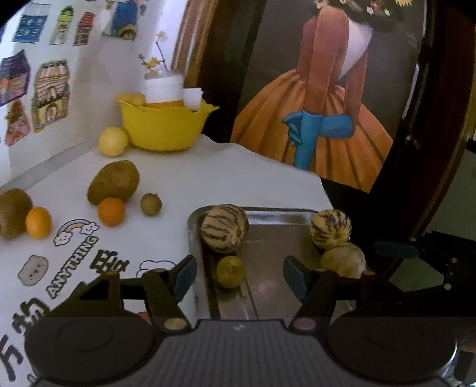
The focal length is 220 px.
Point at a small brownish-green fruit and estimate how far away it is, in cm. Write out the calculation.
Pixel: (151, 203)
Edges: (150, 193), (150, 216)
Span in the image = 216 − 193 = 23 px
Actual span ≈ 2.7 cm
Depth = focal length × actual span ÷ span in the image = 220 × 2.7 ÷ 23 = 25.8 cm
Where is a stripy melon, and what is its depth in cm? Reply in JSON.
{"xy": [331, 227], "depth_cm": 24.6}
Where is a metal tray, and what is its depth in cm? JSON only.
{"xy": [278, 234], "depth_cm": 28.1}
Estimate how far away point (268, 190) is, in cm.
39.2
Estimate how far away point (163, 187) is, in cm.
31.7
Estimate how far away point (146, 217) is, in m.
0.25
